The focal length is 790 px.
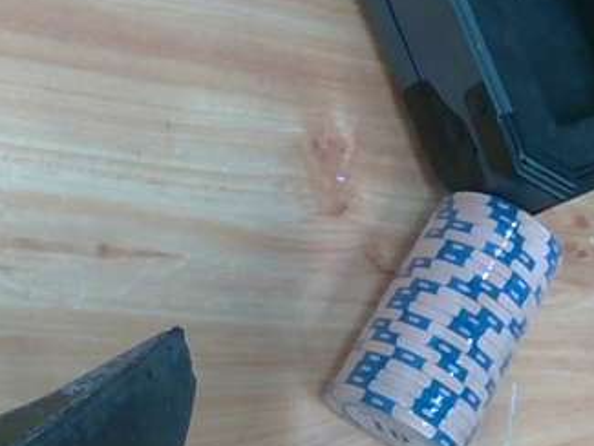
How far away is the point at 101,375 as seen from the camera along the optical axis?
0.121 meters

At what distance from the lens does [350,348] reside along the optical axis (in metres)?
0.230

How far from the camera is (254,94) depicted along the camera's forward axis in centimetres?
23.8

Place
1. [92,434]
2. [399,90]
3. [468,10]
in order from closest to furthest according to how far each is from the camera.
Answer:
[92,434] → [468,10] → [399,90]

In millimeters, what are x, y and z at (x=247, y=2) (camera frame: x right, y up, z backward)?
(-14, 65, -243)

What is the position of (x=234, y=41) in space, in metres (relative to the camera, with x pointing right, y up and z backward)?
(-0.017, 0.053, -0.240)

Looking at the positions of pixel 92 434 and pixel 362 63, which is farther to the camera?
pixel 362 63

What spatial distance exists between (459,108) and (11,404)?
0.450 feet

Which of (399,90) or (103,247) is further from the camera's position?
(399,90)

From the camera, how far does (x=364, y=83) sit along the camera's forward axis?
0.249m

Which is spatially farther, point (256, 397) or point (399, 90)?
point (399, 90)

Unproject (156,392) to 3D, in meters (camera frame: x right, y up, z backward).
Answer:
(-0.022, -0.027, -0.132)

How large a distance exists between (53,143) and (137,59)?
0.033 meters

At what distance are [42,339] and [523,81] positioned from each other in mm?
140

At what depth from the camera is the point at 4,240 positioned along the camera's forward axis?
0.212 m

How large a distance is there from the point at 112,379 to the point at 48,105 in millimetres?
122

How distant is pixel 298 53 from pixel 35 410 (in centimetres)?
15.9

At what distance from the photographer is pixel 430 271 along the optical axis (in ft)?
0.683

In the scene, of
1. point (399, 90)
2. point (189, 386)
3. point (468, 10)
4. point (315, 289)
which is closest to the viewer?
point (189, 386)

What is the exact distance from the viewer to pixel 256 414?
21.9 centimetres

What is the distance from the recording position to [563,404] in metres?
0.246

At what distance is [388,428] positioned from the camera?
20.3 cm

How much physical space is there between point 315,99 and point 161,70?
45 mm
